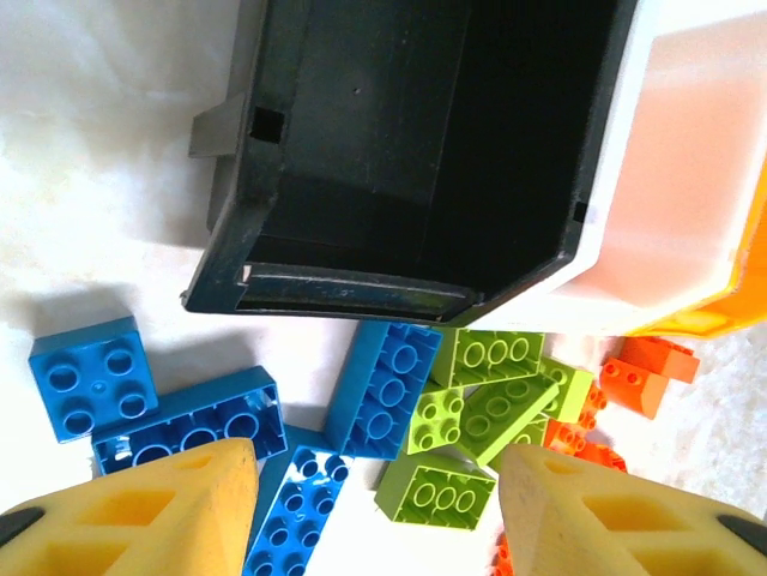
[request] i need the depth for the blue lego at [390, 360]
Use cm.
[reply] 20.7 cm
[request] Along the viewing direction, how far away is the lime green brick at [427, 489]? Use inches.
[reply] 9.6 in
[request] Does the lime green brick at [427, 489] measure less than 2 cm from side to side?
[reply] nope
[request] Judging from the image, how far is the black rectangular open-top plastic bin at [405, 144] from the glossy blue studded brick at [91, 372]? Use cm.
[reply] 15.0 cm
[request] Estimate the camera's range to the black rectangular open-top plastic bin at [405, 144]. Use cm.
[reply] 20.8 cm
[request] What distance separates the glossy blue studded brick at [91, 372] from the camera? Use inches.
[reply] 5.9 in
